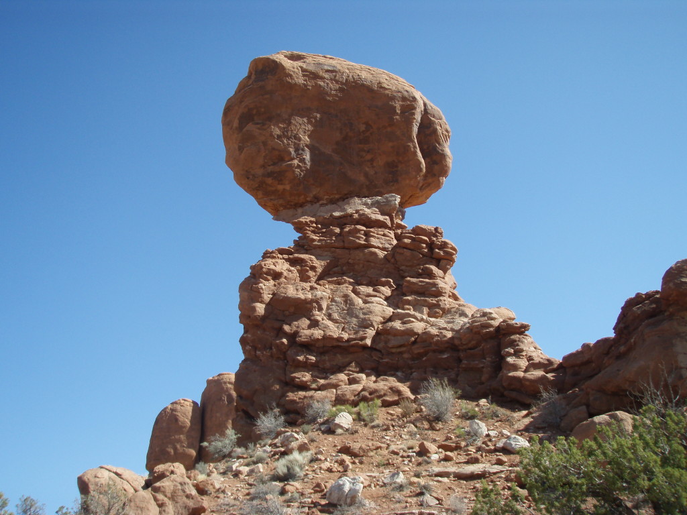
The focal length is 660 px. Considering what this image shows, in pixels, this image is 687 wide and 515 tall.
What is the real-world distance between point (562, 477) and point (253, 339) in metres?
8.85

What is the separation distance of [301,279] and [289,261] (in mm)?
570

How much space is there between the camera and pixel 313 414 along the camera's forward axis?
43.9 feet

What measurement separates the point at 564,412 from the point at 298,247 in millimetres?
7785

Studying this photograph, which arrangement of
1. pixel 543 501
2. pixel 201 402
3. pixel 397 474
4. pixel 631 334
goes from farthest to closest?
1. pixel 201 402
2. pixel 631 334
3. pixel 397 474
4. pixel 543 501

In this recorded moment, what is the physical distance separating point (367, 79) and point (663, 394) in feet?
37.7

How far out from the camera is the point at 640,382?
1105 cm

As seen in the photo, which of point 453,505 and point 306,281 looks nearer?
point 453,505

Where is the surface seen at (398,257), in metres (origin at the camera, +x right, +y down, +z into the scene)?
(1.39, 0.01, 16.59)

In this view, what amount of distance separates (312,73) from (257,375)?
856 cm

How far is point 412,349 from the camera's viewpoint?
48.1 feet

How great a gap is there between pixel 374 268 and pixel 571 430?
21.9 feet

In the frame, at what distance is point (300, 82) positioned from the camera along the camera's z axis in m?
18.0

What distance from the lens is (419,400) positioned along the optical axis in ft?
43.4

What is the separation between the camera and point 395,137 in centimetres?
1820

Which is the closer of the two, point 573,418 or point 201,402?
point 573,418

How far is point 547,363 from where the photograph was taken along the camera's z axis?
1345 centimetres

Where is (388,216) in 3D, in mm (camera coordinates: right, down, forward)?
(1202, -1078, 17547)

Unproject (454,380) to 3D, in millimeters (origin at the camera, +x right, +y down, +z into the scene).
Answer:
(2361, 2618, 14055)

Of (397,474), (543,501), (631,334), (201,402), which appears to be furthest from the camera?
(201,402)

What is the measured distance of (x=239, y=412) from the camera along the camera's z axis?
46.7 ft

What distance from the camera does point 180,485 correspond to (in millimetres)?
9719
